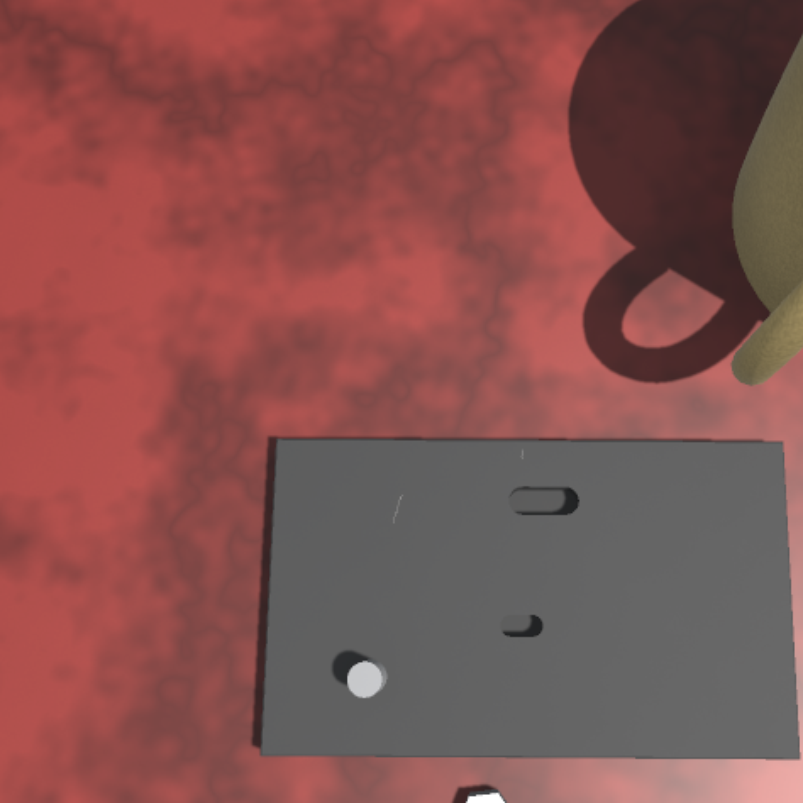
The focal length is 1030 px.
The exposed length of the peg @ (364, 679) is 12 mm.
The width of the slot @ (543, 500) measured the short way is 8 mm.
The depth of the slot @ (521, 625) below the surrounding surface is 7 mm.
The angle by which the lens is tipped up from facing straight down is 13°.
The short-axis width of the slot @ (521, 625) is 6 mm.
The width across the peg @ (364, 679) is 9 mm.
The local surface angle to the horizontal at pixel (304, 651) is 0°.
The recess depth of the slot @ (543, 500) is 8 mm.
